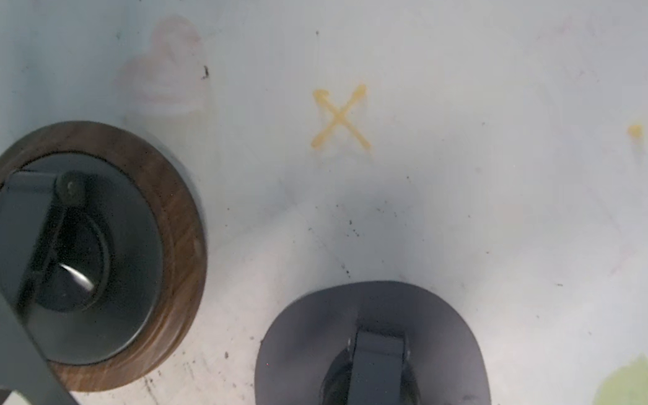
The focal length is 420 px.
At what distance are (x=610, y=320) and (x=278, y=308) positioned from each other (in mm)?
114

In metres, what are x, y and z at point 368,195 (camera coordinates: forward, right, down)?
(0.148, 0.016, -0.001)

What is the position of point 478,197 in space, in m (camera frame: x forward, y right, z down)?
(0.142, 0.053, -0.001)

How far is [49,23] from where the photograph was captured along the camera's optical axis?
0.168 meters

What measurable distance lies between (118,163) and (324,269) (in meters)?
0.081

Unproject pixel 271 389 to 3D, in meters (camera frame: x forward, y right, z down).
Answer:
(0.151, -0.019, 0.065)

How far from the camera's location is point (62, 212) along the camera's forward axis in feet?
0.460

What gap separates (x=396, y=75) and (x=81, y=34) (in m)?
0.120

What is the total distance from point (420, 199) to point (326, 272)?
0.041 m

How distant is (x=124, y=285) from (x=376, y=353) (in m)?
0.092

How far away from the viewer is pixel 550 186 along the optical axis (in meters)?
0.139

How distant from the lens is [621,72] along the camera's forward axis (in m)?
0.137

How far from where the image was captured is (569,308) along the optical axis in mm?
137

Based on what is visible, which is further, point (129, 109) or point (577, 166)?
point (129, 109)

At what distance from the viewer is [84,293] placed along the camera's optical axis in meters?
0.148

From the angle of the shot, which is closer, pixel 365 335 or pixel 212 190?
pixel 365 335

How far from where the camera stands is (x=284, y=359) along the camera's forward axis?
151 mm

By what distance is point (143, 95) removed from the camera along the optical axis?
0.531 feet

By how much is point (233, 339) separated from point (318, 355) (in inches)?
1.29

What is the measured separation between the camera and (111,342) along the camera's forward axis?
15.1cm
